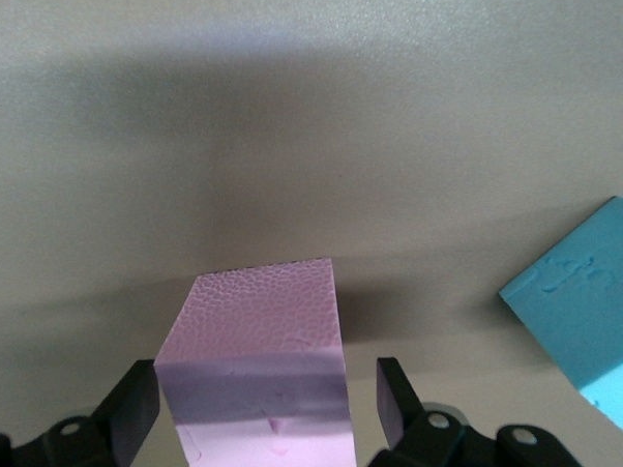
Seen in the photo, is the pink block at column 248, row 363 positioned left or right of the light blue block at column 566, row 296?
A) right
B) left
B

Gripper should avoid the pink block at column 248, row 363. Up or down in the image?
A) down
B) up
A

